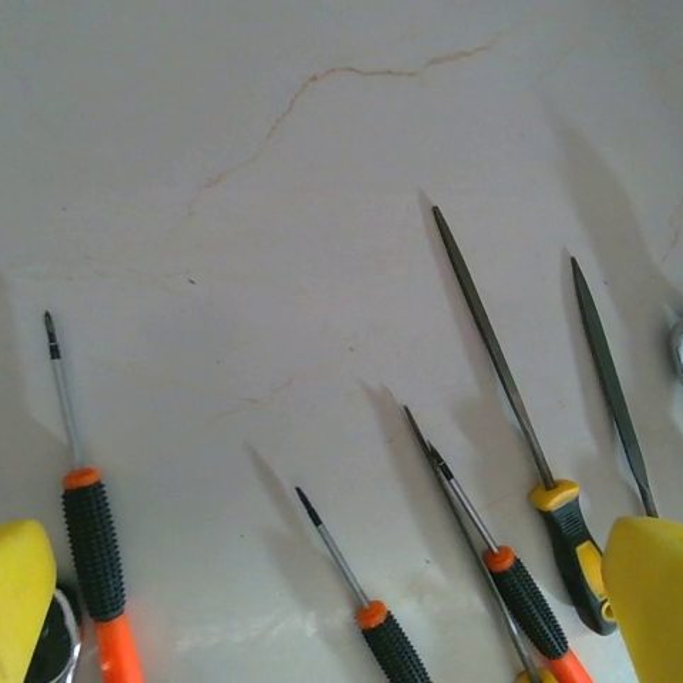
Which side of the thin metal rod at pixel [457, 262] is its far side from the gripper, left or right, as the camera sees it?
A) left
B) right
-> B
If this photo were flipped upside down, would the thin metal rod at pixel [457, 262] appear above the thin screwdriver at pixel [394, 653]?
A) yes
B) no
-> B
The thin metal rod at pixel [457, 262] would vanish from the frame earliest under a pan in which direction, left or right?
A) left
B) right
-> A
